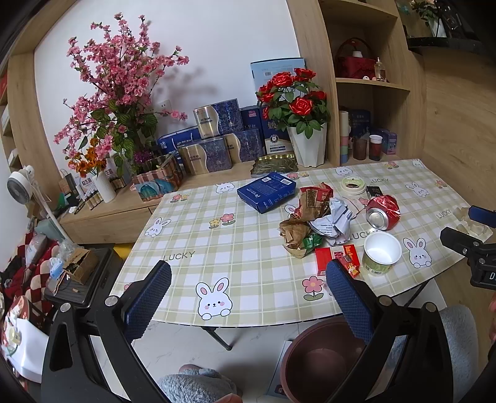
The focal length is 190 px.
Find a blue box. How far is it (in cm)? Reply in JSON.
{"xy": [266, 192], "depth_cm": 56.6}
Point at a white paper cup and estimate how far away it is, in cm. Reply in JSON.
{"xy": [381, 246], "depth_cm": 33.8}
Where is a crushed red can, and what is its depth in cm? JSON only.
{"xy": [383, 213], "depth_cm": 37.0}
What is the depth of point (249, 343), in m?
0.650
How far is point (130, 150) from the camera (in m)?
0.924
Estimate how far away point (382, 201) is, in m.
0.422
